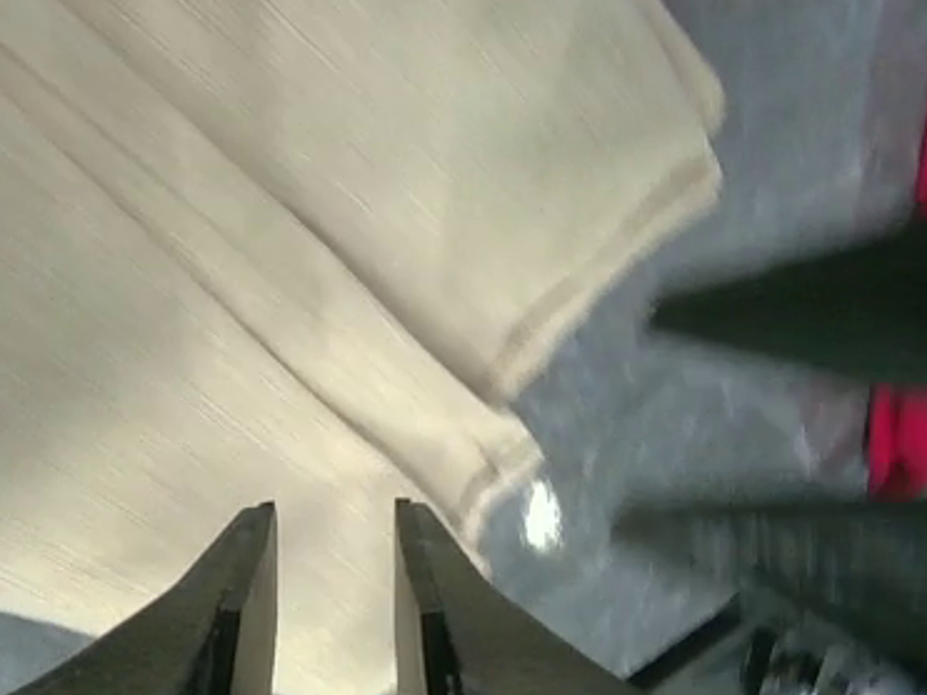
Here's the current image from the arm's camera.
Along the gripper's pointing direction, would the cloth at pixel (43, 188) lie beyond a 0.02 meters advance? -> yes
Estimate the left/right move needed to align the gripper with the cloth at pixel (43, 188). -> 4.7 centimeters left, roughly.
